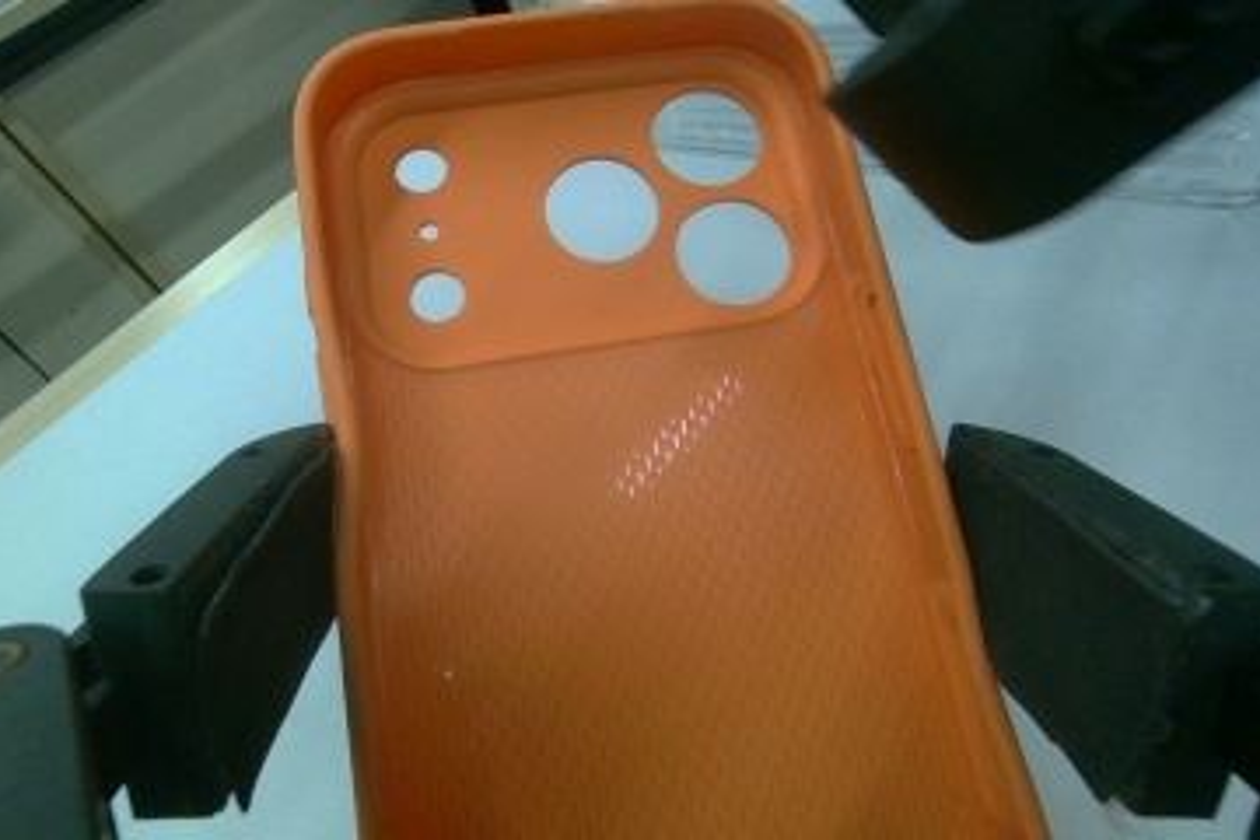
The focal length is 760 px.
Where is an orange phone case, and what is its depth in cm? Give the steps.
Location: (663, 656)
Edges: (346, 466), (921, 411)
Size in pixels = √((921 - 346)² + (466 - 411)²) = 578 px
True size ≈ 6.7 cm
Distance from the camera = focal length × true size / size in pixels = 760 × 6.7 / 578 = 8.8 cm
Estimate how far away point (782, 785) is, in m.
0.08
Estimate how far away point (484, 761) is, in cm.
8.4
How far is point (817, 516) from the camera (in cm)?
9.1
